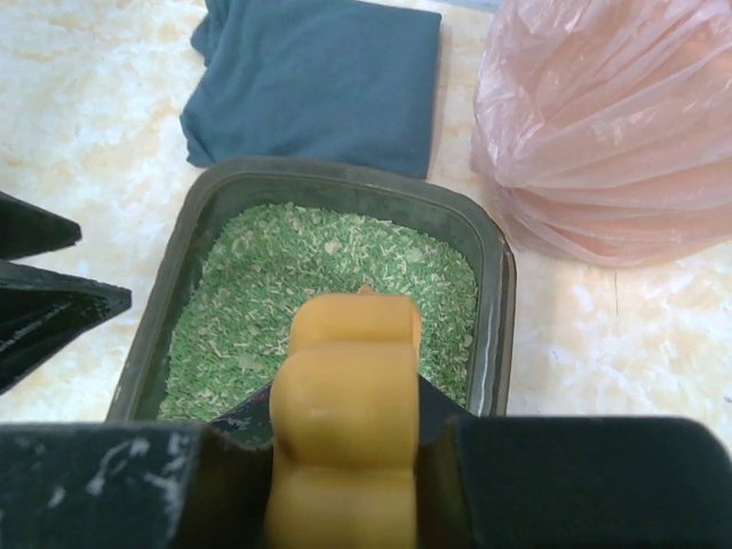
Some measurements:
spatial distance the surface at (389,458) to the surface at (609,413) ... 0.354m.
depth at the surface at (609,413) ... 0.357m.
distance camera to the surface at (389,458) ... 0.071m.
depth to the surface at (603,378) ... 0.365m.
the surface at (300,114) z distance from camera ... 0.422m.
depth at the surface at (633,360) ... 0.368m.
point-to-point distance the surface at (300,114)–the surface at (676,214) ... 0.316m.
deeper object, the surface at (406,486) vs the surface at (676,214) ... The surface at (676,214).
